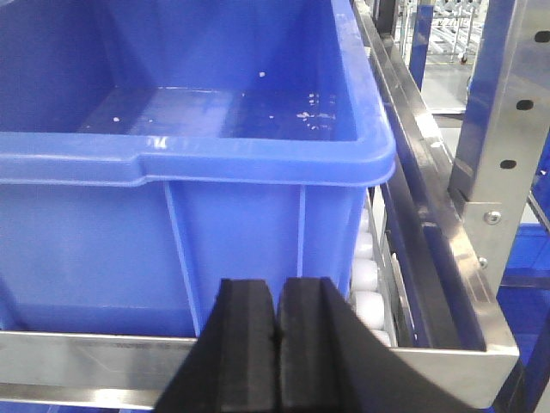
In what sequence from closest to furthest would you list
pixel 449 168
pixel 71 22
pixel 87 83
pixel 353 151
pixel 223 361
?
pixel 223 361, pixel 353 151, pixel 449 168, pixel 71 22, pixel 87 83

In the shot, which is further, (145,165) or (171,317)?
(171,317)

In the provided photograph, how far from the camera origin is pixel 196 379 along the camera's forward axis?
0.076 m

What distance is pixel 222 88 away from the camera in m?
0.657

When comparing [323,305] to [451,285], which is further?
[451,285]

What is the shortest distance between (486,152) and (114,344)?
0.317 metres

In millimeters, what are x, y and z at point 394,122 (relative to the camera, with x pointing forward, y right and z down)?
(556, 158, -90)

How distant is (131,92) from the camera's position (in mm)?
643

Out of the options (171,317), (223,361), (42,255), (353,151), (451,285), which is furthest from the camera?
(451,285)

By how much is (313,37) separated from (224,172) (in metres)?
0.469

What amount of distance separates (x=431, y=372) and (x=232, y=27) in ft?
1.679

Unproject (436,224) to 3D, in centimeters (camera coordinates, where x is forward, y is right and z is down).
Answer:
(37.7, 14.4, 2.9)

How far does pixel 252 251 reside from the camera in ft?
0.797

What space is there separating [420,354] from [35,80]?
0.456 meters

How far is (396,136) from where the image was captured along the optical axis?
54.0 cm

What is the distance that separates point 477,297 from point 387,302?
68mm

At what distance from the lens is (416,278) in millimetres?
405

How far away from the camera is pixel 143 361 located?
302mm

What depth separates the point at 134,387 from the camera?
0.322 metres

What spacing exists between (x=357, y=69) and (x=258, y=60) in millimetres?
396

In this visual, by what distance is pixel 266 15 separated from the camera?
0.601m

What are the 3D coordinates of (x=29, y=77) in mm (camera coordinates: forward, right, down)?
(450, -256, -121)

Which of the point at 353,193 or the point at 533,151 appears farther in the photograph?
the point at 533,151
